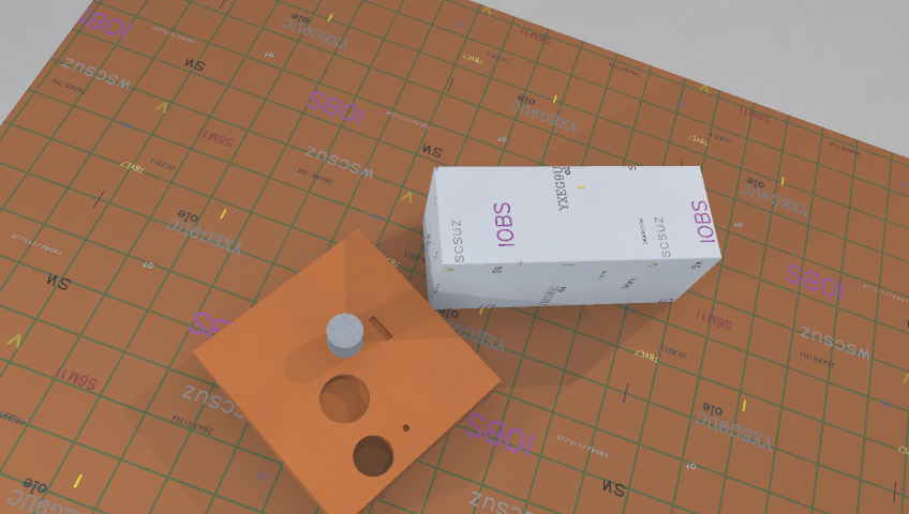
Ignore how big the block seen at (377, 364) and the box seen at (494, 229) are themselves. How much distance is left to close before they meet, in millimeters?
10 millimetres

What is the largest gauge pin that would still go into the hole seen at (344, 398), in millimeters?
37 millimetres

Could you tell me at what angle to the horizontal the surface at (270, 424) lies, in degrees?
0°

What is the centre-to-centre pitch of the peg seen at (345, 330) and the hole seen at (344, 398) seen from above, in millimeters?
45 millimetres

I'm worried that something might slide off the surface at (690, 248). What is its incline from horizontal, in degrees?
0°

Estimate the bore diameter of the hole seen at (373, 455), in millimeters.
30 millimetres

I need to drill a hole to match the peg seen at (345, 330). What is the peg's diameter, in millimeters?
27 millimetres

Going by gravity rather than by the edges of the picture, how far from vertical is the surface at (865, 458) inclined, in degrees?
90°

